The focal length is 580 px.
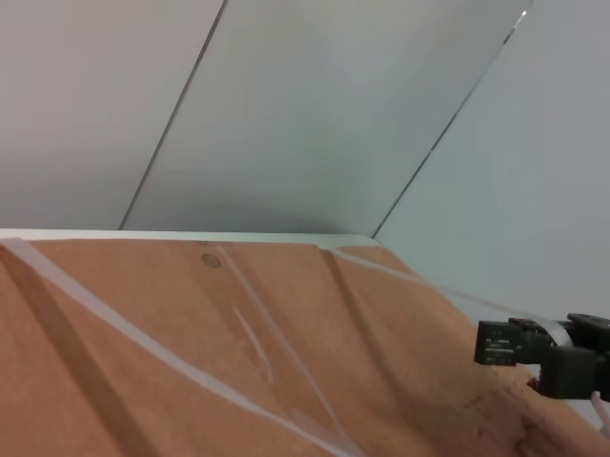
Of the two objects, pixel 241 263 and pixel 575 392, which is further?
pixel 241 263

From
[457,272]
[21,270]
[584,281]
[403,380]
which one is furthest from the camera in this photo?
[457,272]

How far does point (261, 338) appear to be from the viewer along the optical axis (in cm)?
56.2

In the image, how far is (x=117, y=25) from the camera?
56.6 cm

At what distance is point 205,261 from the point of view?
2.039 feet

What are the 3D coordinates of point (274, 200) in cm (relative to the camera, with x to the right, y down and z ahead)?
(-3.4, -4.4, 82.3)

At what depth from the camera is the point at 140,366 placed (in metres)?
0.45

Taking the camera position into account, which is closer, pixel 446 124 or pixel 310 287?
pixel 310 287

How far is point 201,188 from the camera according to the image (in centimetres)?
74.2

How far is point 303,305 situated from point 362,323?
3.29 inches

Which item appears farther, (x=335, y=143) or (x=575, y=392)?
(x=335, y=143)

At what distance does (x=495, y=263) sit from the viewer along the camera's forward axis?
873 mm

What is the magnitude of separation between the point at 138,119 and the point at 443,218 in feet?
1.68

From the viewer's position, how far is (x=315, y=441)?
0.48 m

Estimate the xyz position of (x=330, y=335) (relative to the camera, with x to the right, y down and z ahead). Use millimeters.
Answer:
(34, 114, 634)

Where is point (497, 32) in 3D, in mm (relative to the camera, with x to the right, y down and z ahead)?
(289, -290, 854)

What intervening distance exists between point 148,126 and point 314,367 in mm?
320

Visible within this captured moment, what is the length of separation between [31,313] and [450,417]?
1.372 ft

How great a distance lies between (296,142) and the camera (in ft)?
2.55

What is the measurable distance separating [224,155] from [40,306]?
13.23 inches

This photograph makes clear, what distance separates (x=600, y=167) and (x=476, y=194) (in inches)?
6.94

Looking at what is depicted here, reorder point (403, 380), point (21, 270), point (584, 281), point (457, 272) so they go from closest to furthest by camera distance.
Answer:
1. point (21, 270)
2. point (403, 380)
3. point (584, 281)
4. point (457, 272)

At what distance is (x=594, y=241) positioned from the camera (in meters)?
0.78
